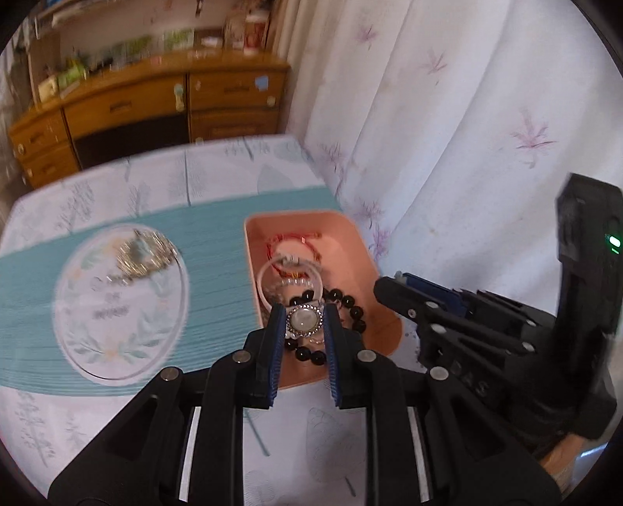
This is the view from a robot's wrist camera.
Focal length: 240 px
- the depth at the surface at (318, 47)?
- About 19.4 inches
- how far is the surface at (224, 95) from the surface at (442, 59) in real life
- About 27.4 inches
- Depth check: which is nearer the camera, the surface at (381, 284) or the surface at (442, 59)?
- The surface at (381, 284)
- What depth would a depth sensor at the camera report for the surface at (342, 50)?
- About 15.6 inches
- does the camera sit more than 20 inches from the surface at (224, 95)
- Yes
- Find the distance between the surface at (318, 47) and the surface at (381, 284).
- About 27.0 inches
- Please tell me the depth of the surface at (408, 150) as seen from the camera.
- About 14.3 inches
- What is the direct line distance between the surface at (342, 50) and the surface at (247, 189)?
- About 16.0 inches
